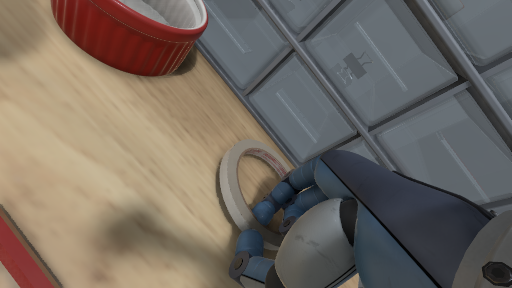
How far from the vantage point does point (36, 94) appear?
110mm

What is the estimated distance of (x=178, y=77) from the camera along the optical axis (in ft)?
0.593

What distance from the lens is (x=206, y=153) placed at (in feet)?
0.532

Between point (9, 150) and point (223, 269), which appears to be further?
point (223, 269)

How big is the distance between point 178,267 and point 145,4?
0.204 meters

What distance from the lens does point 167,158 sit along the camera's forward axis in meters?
0.140

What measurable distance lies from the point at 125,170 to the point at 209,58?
0.139m

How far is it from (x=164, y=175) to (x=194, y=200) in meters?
0.024

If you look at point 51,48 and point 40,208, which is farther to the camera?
point 51,48

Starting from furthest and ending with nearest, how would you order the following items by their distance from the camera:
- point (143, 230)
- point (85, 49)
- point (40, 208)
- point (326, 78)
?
point (326, 78) > point (85, 49) > point (143, 230) > point (40, 208)

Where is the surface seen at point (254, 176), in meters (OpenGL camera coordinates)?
(-0.001, -0.027, -0.183)

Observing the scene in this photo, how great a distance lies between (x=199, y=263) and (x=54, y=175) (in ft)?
0.274

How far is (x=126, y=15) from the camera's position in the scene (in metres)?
0.116

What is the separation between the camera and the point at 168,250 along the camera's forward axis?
115mm

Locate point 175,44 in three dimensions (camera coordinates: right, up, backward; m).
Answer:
(-0.053, 0.066, -0.144)

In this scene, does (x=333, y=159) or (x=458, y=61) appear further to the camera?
(x=458, y=61)

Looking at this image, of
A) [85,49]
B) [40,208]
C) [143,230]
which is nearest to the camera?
[40,208]

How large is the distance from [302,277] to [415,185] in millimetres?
48

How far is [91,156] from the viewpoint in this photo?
0.370 feet

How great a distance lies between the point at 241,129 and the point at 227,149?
0.031 meters

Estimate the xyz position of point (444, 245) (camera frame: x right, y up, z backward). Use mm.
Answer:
(42, -23, -49)

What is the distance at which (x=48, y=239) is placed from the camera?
0.291 ft

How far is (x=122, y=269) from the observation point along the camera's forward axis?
9.9 centimetres
